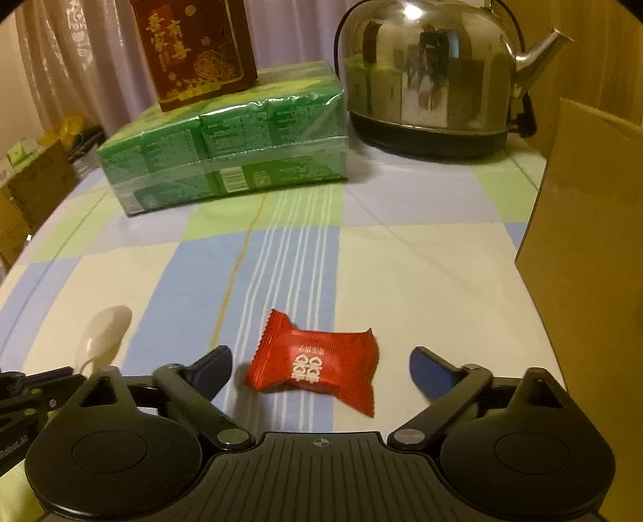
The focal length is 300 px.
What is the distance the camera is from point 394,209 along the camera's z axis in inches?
9.84

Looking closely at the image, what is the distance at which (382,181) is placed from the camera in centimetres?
28.3

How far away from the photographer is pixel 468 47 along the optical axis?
8.76 inches

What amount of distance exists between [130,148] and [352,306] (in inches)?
10.35

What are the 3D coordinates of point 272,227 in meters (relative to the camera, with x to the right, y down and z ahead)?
(-0.040, -0.043, 0.250)

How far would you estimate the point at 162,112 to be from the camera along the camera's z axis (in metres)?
0.271

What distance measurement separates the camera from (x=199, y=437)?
60mm

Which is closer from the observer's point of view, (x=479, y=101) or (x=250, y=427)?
(x=250, y=427)

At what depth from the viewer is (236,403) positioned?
5.95 inches

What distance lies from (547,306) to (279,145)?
0.248m

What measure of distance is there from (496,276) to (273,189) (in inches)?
8.77

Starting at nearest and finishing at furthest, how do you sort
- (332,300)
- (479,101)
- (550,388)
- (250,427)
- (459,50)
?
(550,388)
(250,427)
(332,300)
(459,50)
(479,101)

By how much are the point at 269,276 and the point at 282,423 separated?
0.106m

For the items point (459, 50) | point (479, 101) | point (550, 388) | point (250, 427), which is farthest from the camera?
point (479, 101)

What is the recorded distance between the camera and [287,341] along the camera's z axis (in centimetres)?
15.1

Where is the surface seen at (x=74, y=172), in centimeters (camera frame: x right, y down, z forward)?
(-103.9, -45.3, 90.0)

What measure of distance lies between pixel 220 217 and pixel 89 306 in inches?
6.01

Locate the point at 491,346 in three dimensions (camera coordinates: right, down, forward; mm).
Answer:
(102, 40, 155)

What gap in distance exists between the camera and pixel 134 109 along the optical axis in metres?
1.018

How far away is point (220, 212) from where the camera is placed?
278 millimetres

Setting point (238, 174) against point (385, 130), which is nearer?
point (238, 174)

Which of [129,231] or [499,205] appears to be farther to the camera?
[129,231]

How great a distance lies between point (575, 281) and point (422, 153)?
23.3 cm
